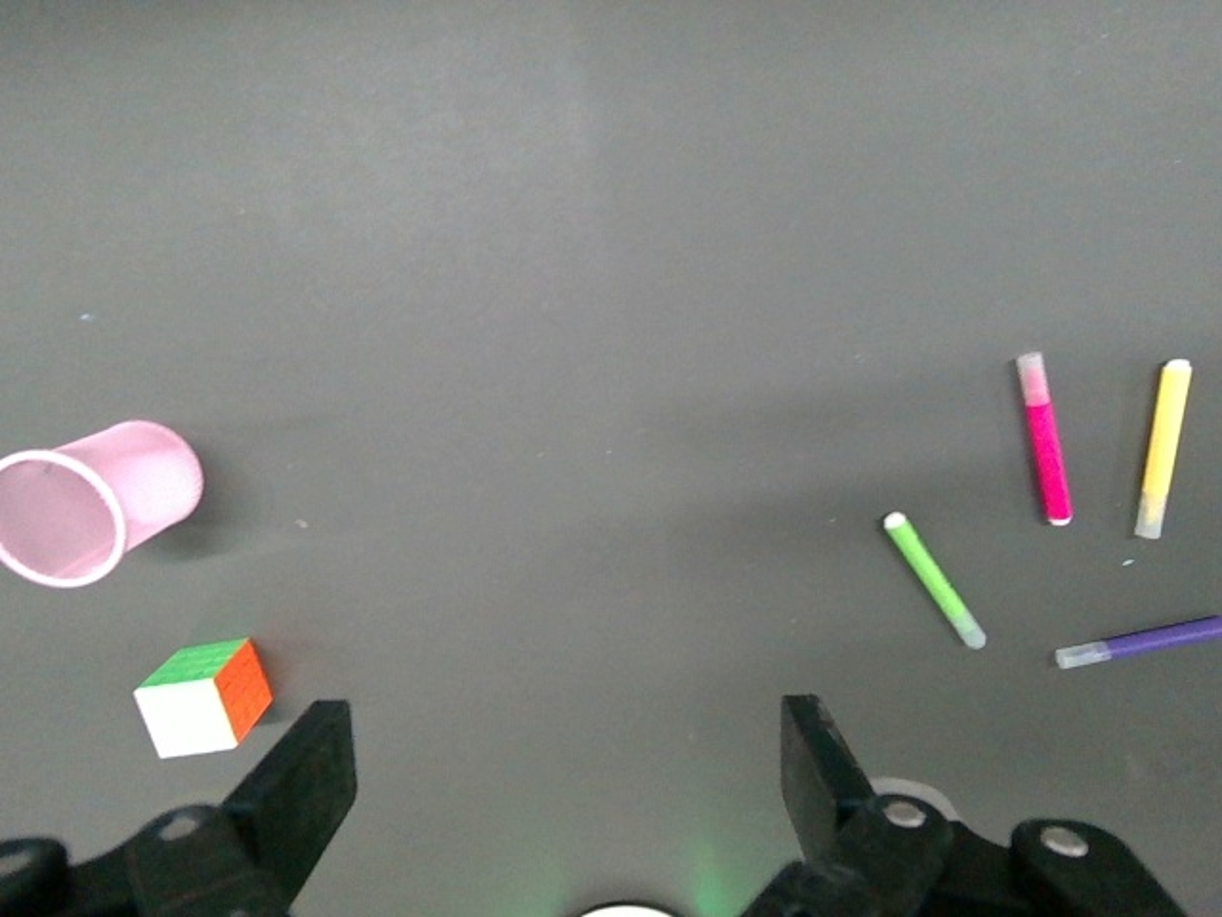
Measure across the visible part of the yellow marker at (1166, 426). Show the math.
Actual span ≈ 13.4 cm
Opposite edges: (1146, 538), (1179, 359)
Span in pixels = √((1179 - 1146)² + (538 - 359)²) = 182 px
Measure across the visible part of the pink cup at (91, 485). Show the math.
Actual span ≈ 8.5 cm
Opposite edges: (79, 441), (115, 565)
Span in pixels = √((115 - 79)² + (565 - 441)²) = 129 px
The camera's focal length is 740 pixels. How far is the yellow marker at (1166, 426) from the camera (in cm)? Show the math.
Distance from the camera = focal length × actual span / span in pixels = 740 × 13.4 / 182 = 54.5 cm
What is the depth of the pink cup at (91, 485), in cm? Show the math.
Distance from the camera = focal length × actual span / span in pixels = 740 × 8.5 / 129 = 48.8 cm
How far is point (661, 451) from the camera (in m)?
0.54
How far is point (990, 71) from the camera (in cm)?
46.4
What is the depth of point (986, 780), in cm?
62.4
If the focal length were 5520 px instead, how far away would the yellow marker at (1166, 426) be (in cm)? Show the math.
Distance from the camera = focal length × actual span / span in pixels = 5520 × 13.4 / 182 = 406.4 cm
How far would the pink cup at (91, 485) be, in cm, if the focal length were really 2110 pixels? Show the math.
Distance from the camera = focal length × actual span / span in pixels = 2110 × 8.5 / 129 = 139.0 cm
